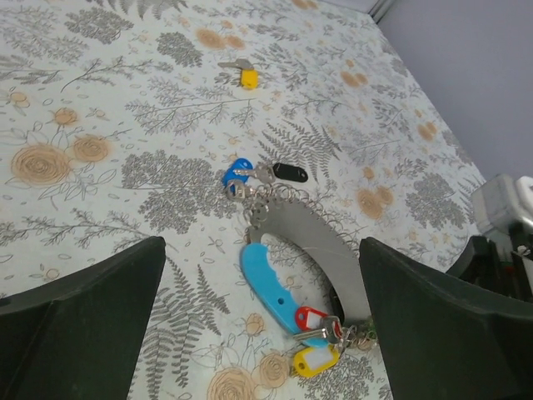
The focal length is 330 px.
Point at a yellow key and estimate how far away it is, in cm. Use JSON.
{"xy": [311, 362], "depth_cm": 27.5}
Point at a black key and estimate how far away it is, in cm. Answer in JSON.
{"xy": [284, 171], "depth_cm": 38.0}
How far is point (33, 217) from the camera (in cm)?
23.7
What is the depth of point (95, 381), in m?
0.092
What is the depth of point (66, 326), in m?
0.078
